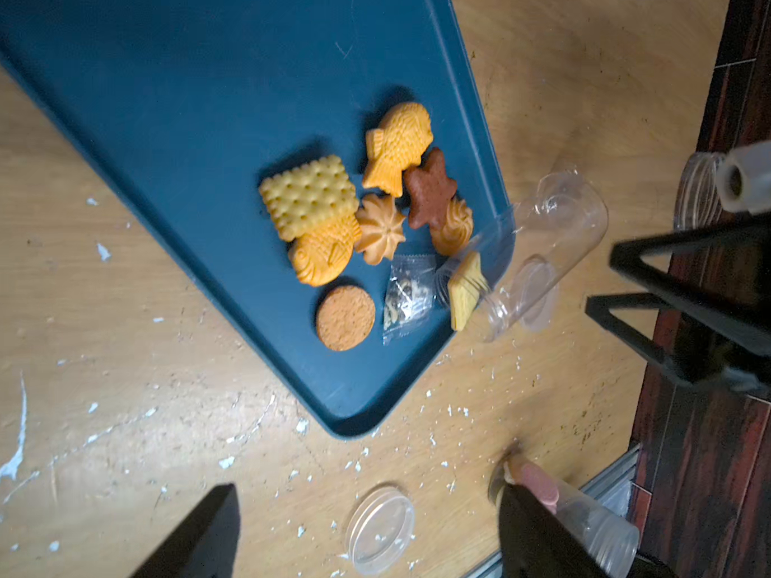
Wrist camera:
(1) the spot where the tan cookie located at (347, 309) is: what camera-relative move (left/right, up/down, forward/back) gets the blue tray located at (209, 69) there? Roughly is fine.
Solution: Right: 6 centimetres, down: 11 centimetres, forward: 7 centimetres.
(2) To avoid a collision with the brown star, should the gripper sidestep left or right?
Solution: Left.
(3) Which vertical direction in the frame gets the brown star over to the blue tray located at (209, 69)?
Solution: Up.
